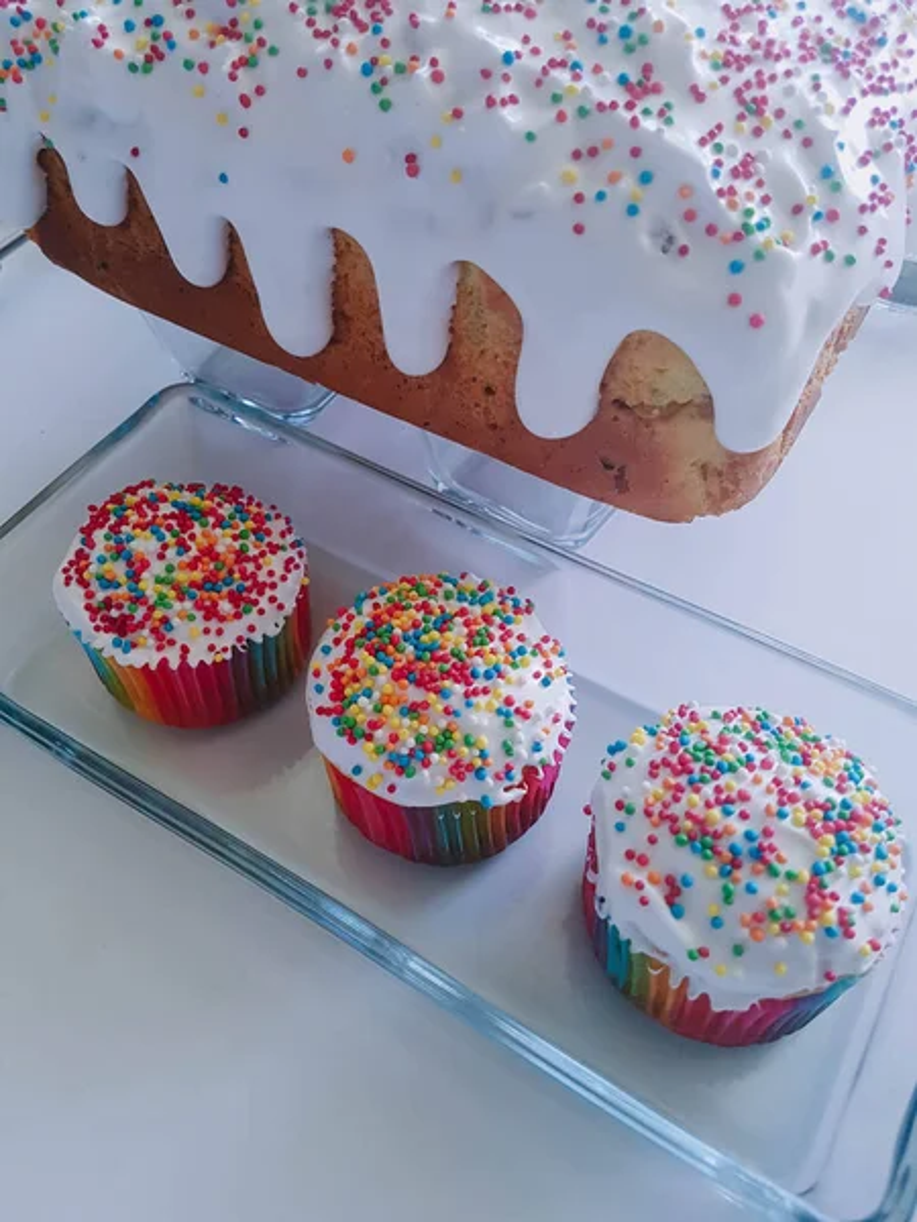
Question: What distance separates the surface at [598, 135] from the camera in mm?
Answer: 398 millimeters

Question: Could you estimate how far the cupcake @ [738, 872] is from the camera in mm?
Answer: 384 millimeters

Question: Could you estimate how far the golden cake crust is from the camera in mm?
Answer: 446 millimeters

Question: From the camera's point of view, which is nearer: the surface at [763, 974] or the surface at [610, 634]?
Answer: the surface at [763, 974]

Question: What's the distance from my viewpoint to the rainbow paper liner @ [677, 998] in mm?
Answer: 389 millimeters

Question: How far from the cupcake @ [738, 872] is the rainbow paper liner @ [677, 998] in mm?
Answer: 31 millimeters

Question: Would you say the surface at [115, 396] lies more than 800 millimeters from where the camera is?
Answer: no

